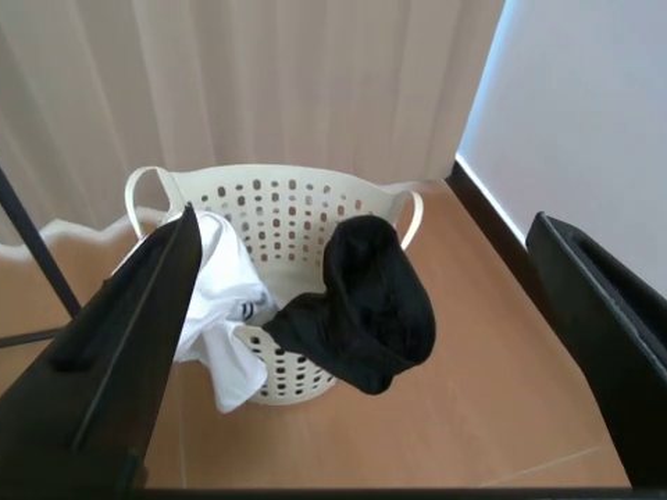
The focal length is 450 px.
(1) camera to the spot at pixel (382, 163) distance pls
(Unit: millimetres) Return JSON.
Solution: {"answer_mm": 1266}
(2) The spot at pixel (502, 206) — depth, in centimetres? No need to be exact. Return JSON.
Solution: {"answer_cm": 117}
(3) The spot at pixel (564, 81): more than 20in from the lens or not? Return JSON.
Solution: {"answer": true}
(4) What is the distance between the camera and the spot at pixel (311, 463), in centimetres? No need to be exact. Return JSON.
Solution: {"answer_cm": 81}
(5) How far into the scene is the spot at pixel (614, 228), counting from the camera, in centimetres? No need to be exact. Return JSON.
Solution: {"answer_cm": 86}
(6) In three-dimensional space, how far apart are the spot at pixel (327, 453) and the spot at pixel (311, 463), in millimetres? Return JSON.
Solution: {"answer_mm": 33}
